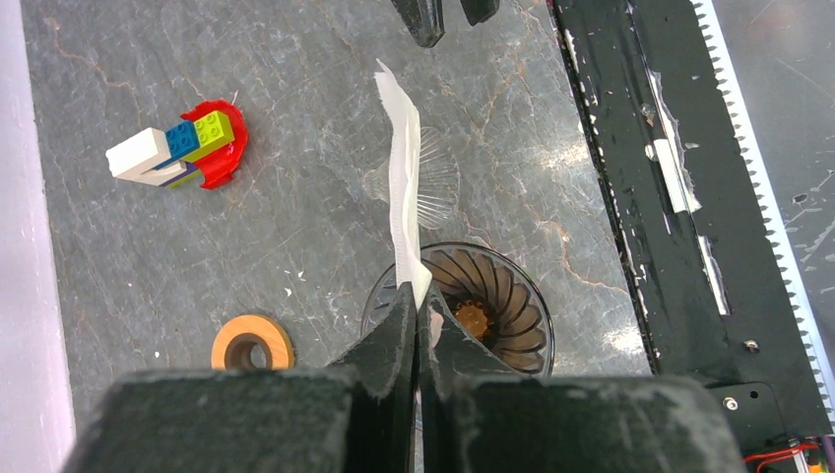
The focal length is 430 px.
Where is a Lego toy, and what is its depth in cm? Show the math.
Position in the image: (158, 158)
Edges: (132, 181), (245, 128)
Size in the image = √((245 − 132)² + (181 − 128)²) = 125 px
Physical size ≈ 14.2 cm
Depth = focal length × physical size ÷ size in the image = 430 × 14.2 ÷ 125 = 48.8 cm
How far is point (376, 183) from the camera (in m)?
0.460
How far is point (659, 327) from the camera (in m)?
0.387
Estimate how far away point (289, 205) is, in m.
0.492
